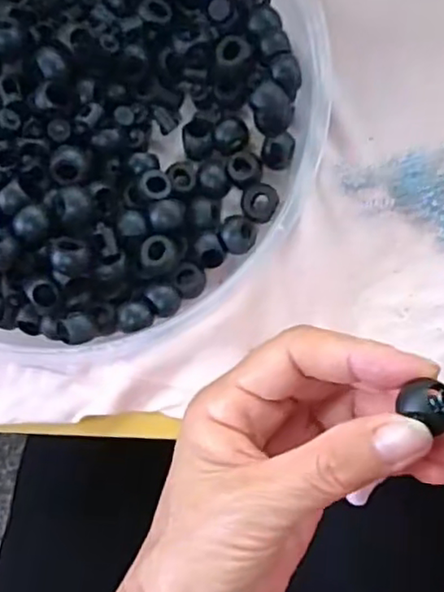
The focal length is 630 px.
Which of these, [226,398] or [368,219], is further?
[368,219]

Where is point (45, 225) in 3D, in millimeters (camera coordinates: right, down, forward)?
(-76, -29, 282)

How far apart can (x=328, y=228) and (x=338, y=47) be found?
0.087 metres

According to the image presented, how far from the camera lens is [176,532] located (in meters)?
0.211

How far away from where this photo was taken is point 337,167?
308 mm

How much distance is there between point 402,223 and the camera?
0.302 meters

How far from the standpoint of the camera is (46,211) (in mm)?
282

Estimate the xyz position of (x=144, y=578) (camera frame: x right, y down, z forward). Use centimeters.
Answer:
(-2.7, 10.0, 21.5)

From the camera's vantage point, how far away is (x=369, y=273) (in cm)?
29.9

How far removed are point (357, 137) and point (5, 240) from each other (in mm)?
169

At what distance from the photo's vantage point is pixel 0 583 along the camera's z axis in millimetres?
441

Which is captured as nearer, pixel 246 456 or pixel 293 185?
pixel 246 456

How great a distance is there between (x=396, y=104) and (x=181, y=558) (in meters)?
0.229

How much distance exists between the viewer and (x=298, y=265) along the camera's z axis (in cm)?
30.0

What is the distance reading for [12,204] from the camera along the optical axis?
283 mm

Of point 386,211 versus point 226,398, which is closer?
point 226,398

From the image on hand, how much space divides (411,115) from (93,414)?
0.681 ft

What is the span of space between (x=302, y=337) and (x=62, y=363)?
14.3 cm

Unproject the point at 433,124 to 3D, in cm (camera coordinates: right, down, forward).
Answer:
(10.1, -8.0, 30.9)

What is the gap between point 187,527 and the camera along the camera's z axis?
209mm
